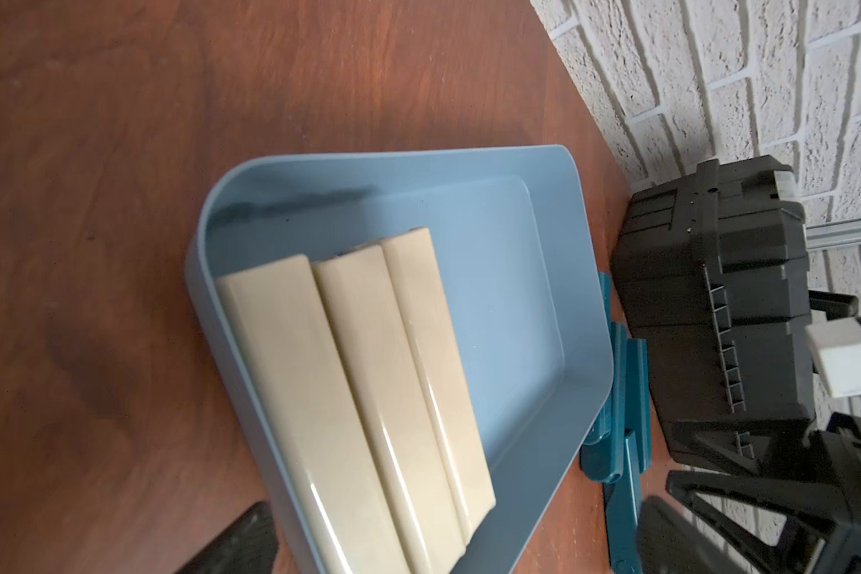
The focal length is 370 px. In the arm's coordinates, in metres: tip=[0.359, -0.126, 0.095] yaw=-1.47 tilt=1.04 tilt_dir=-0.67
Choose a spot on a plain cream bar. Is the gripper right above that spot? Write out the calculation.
Plain cream bar: at (271, 302)
Going straight down, the gripper lands at: (365, 477)
Error right in the picture ≈ -0.036 m
Error up in the picture ≈ 0.050 m
Picture right, in the arm's axes = (cos(yaw), sin(yaw)) = (cos(-1.47), sin(-1.47)) = (0.101, -0.995)
Picture up, in the arm's axes = (-sin(yaw), cos(yaw)) = (0.995, 0.101)
Move = error right × picture right + error up × picture up = -0.036 × (0.101, -0.995) + 0.050 × (0.995, 0.101) = (0.046, 0.041) m
New position = tip + move = (0.359, -0.126) + (0.046, 0.041) = (0.405, -0.085) m
Length of the move = √(0.046² + 0.041²) = 0.062 m
Lined up (within 0.02 m)? 0.062 ≥ 0.02, so no
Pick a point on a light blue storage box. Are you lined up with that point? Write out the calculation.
Light blue storage box: at (496, 203)
Going straight down, the gripper lands at: (365, 477)
Error right in the picture ≈ 0.129 m
Error up in the picture ≈ 0.144 m
Picture right, in the arm's axes = (cos(yaw), sin(yaw)) = (cos(-1.47), sin(-1.47)) = (0.101, -0.995)
Picture up, in the arm's axes = (-sin(yaw), cos(yaw)) = (0.995, 0.101)
Move = error right × picture right + error up × picture up = 0.129 × (0.101, -0.995) + 0.144 × (0.995, 0.101) = (0.156, -0.114) m
New position = tip + move = (0.359, -0.126) + (0.156, -0.114) = (0.515, -0.240) m
Length of the move = √(0.156² + (-0.114)²) = 0.193 m
Lined up (within 0.02 m)? 0.193 ≥ 0.02, so no
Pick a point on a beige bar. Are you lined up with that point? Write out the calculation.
Beige bar: at (353, 277)
Going straight down, the gripper lands at: (365, 477)
Error right in the picture ≈ -0.011 m
Error up in the picture ≈ 0.060 m
Picture right, in the arm's axes = (cos(yaw), sin(yaw)) = (cos(-1.47), sin(-1.47)) = (0.101, -0.995)
Picture up, in the arm's axes = (-sin(yaw), cos(yaw)) = (0.995, 0.101)
Move = error right × picture right + error up × picture up = -0.011 × (0.101, -0.995) + 0.060 × (0.995, 0.101) = (0.059, 0.017) m
New position = tip + move = (0.359, -0.126) + (0.059, 0.017) = (0.418, -0.109) m
Length of the move = √(0.059² + 0.017²) = 0.061 m
Lined up (within 0.02 m)? 0.061 ≥ 0.02, so no
